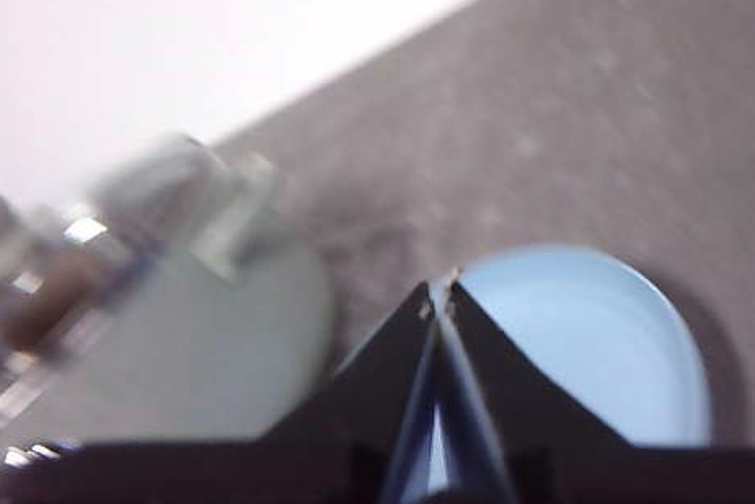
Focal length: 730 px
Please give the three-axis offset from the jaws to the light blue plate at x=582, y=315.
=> Right by 67 mm; down by 119 mm; forward by 176 mm
